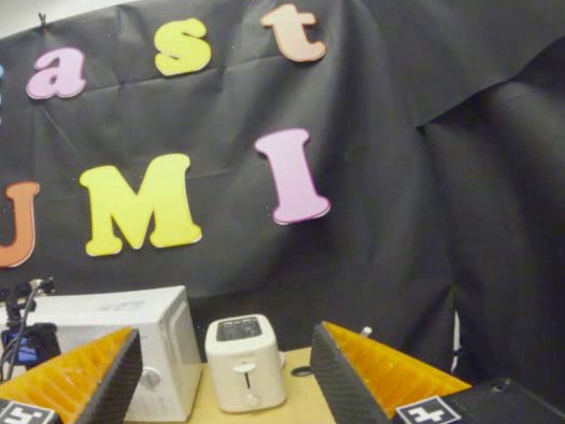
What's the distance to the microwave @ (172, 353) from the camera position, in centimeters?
Roughly 52.6 centimeters from the viewpoint.
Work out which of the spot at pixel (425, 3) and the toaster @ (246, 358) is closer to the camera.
The toaster @ (246, 358), I think.
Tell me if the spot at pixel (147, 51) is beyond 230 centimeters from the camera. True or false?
False
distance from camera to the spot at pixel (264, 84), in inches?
Close to 41.2 inches.
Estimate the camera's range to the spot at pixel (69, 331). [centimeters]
Roughly 46.8 centimeters from the viewpoint.
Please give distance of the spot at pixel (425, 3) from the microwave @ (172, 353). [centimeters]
Around 117.0 centimeters.
